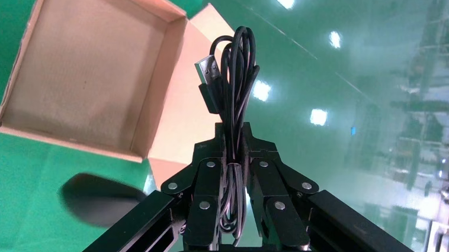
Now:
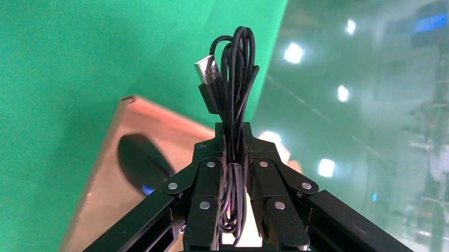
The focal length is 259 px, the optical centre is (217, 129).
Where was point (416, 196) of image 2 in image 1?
[396, 137]
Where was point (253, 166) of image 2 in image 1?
on the gripper
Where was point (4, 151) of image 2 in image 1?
out of view
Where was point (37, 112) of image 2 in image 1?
out of view
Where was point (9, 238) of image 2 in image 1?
out of view
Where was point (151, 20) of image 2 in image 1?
out of view
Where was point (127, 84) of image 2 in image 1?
out of view
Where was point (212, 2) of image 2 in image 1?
out of view
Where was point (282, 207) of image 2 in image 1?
on the gripper
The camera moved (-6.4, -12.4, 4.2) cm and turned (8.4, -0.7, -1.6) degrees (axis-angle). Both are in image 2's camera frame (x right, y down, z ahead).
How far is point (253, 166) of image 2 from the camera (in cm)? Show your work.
Match in image 1: it moves with the camera, so can't triangulate
Depth by eye ~ 11.4 cm
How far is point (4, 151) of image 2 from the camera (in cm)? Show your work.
Match in image 1: out of view, so can't triangulate
Depth by eye ~ 25.8 cm
